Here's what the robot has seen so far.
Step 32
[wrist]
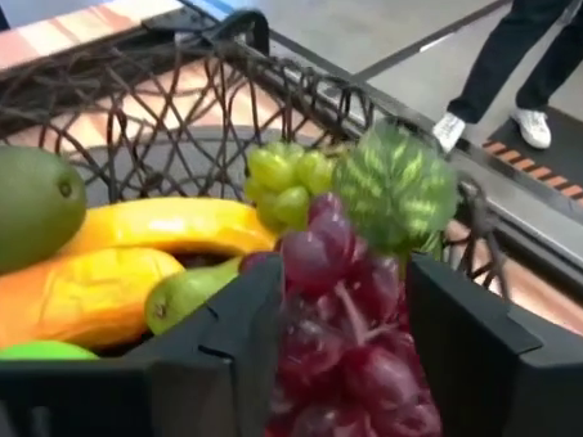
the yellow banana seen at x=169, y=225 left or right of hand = left
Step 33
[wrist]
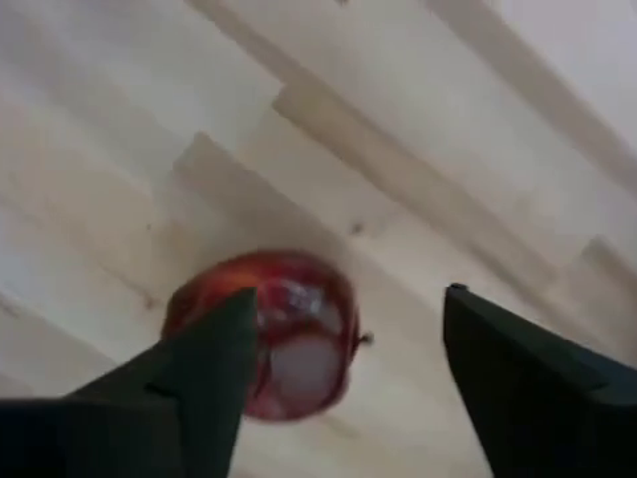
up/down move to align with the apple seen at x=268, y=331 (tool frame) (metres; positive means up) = -0.040
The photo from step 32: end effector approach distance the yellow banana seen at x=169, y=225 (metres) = 0.121
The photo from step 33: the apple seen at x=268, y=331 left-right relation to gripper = left
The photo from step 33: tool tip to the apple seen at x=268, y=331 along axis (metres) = 0.051
